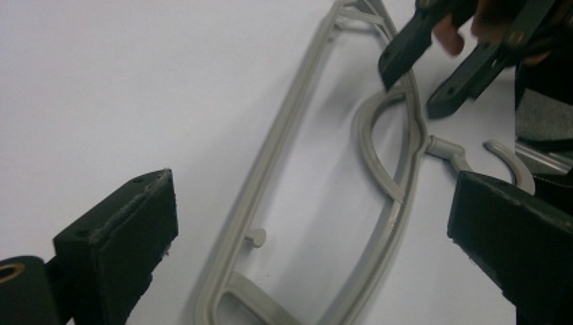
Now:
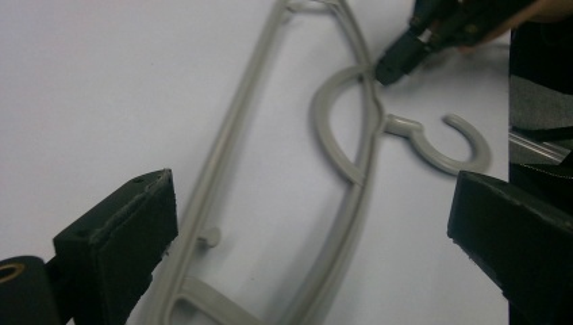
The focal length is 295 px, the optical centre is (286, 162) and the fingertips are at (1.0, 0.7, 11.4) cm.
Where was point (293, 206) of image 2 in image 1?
[335, 215]
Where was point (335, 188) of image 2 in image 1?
[375, 202]
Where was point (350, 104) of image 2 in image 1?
[393, 123]
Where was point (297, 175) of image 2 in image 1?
[340, 187]
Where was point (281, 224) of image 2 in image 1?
[323, 229]
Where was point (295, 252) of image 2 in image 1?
[335, 257]
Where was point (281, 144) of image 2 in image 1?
[324, 156]
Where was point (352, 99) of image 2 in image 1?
[394, 118]
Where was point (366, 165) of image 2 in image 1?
[407, 184]
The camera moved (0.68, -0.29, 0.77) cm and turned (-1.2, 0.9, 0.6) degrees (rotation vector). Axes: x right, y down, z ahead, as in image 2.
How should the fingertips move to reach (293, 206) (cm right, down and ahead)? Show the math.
Match in image 1: (335, 215)
Lens distortion: too large to triangulate
Depth by eye ≈ 17.6 cm
Right of the camera = (x − centre x) × depth ÷ focal length = (293 − 286) × 17.6 ÷ 295 = 0.4 cm
Down from the camera = (y − centre y) × depth ÷ focal length = (206 − 162) × 17.6 ÷ 295 = 2.6 cm
From the fingertips = (right, down, depth) − fingertips = (0.4, 2.6, 17.6) − (1.0, 0.7, 11.4) = (-0.6, 1.9, 6.2) cm
Between the fingers? no
